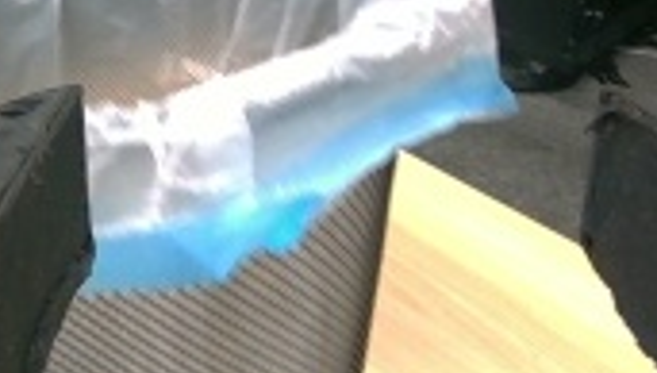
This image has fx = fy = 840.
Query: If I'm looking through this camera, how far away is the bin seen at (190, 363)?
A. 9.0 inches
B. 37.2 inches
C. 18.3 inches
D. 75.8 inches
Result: A
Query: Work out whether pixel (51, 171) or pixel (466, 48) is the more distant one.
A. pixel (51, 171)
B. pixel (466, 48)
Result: B
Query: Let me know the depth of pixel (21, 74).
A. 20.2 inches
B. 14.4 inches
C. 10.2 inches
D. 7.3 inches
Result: B
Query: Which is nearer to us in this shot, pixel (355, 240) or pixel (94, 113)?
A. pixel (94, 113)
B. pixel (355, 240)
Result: A
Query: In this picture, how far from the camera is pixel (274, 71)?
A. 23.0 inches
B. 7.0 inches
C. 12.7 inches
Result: B
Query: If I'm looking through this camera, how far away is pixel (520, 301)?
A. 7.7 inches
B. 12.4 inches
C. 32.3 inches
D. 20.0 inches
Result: D
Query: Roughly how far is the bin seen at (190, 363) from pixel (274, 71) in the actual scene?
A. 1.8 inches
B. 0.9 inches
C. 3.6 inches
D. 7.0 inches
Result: C
